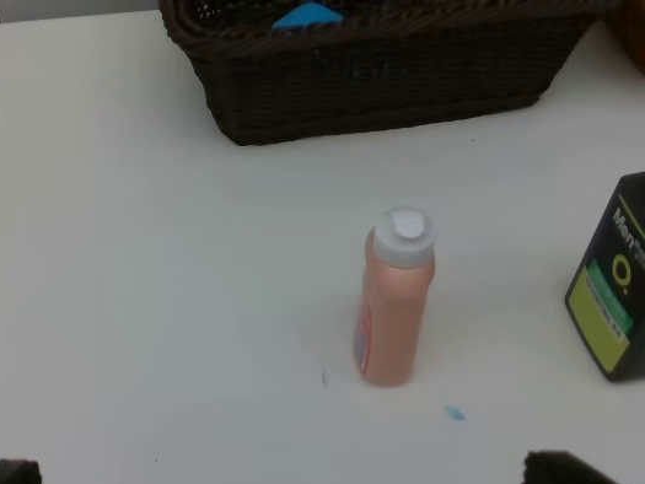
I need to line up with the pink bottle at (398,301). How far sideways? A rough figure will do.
Roughly 7 centimetres to the right.

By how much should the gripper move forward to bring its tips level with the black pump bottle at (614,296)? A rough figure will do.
25 centimetres ahead.

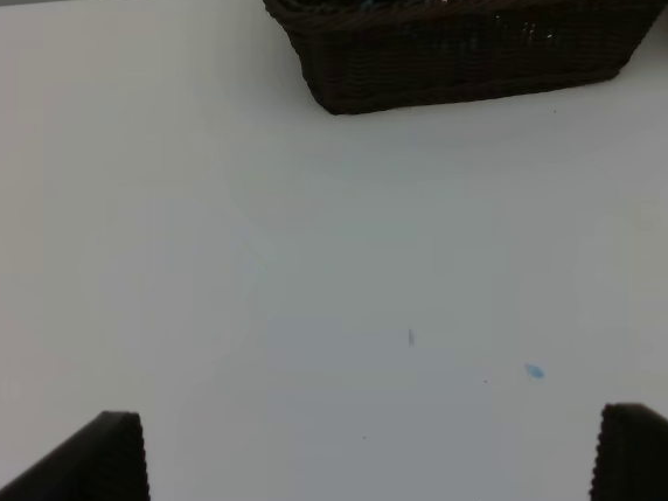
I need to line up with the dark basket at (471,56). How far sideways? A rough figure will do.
Roughly 9 centimetres to the right.

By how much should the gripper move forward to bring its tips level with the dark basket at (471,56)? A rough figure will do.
42 centimetres ahead.

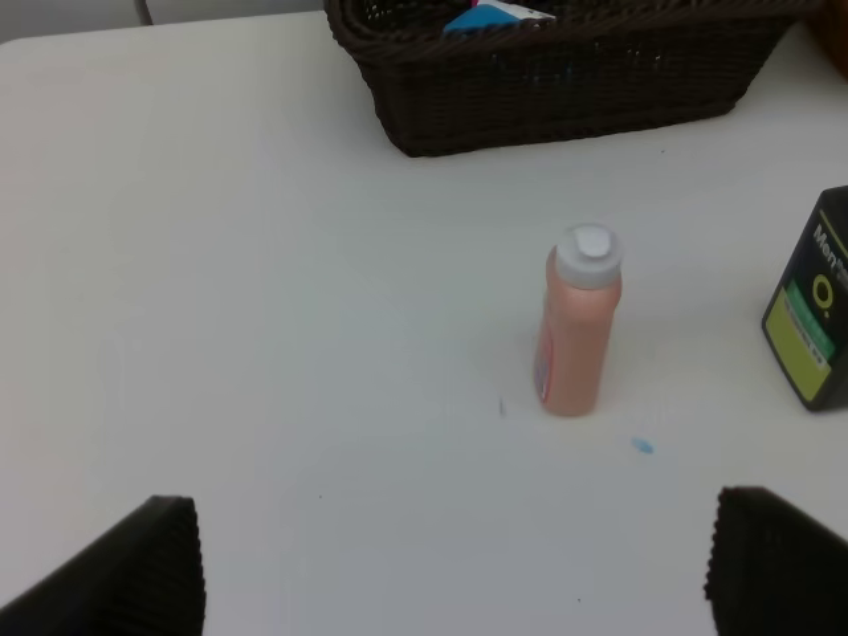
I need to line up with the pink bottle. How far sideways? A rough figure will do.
Roughly 7 centimetres to the right.

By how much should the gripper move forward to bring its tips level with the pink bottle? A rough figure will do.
23 centimetres ahead.

